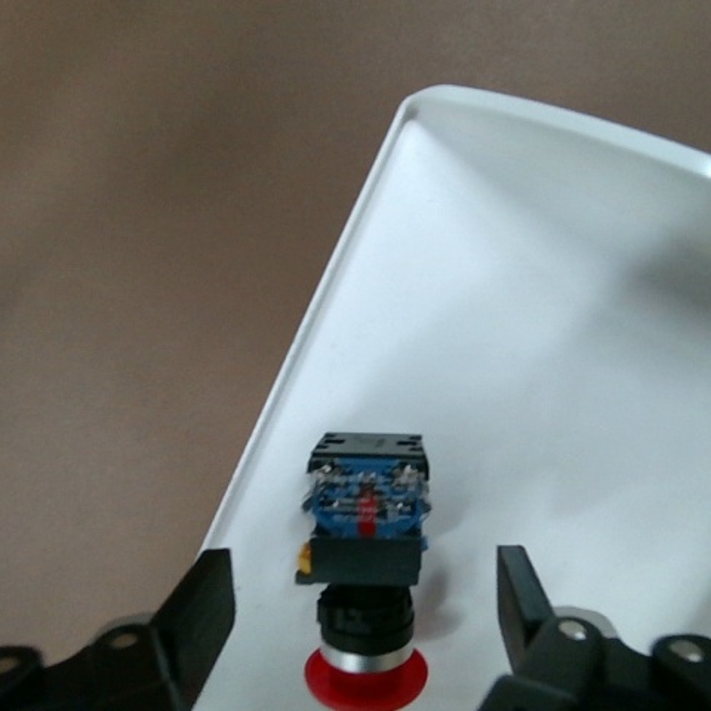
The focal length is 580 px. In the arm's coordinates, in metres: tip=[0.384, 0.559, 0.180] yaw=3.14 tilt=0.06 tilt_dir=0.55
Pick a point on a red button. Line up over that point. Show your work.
Red button: at (365, 511)
Going straight down, the gripper lands at: (364, 566)
Gap right in the picture ~ 0.000 m
Gap up in the picture ~ 0.015 m
Picture right, in the arm's axes = (cos(yaw), sin(yaw)) = (cos(3.14), sin(3.14)) = (-1.000, 0.002)
Picture up, in the arm's axes = (-sin(yaw), cos(yaw)) = (-0.002, -1.000)
Move = gap right * picture right + gap up * picture up = 0.000 * (-1.000, 0.002) + 0.015 * (-0.002, -1.000) = (0.000, -0.015) m
Goal = tip + move = (0.384, 0.559) + (0.000, -0.015) = (0.384, 0.544) m
Length of the move = sqrt(0.000**2 + (-0.015)**2) = 0.015 m
Already lined up (within 0.02 m)? 0.015 < 0.02, so yes
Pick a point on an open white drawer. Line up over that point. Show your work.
Open white drawer: at (634, 371)
Going straight down, the gripper lands at: (364, 566)
Gap right in the picture ~ 0.086 m
Gap up in the picture ~ 0.050 m
Picture right, in the arm's axes = (cos(yaw), sin(yaw)) = (cos(3.14), sin(3.14)) = (-1.000, 0.002)
Picture up, in the arm's axes = (-sin(yaw), cos(yaw)) = (-0.002, -1.000)
Move = gap right * picture right + gap up * picture up = 0.086 * (-1.000, 0.002) + 0.050 * (-0.002, -1.000) = (-0.086, -0.050) m
Goal = tip + move = (0.384, 0.559) + (-0.086, -0.050) = (0.298, 0.509) m
Length of the move = sqrt((-0.086)**2 + (-0.050)**2) = 0.099 m
Already lined up (within 0.02 m)? 0.099 >= 0.02, so no
